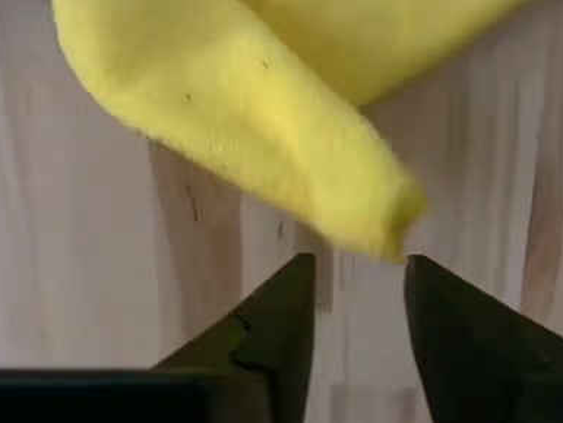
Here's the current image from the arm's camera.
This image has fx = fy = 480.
The picture puts point 524,287 at a depth of 0.21 m.
The segment joining point 492,5 and point 524,287 has a length of 0.13 m.
The camera depth at point 516,163 is 0.20 m.
The distance from the camera to point 433,220 is 0.21 m.
Seen from the camera, point 553,133 lies at a depth of 0.19 m.
From the viewpoint of this photo, point 474,85 is 0.20 m away.
From where the picture was taken, point 492,5 is about 0.18 m away.
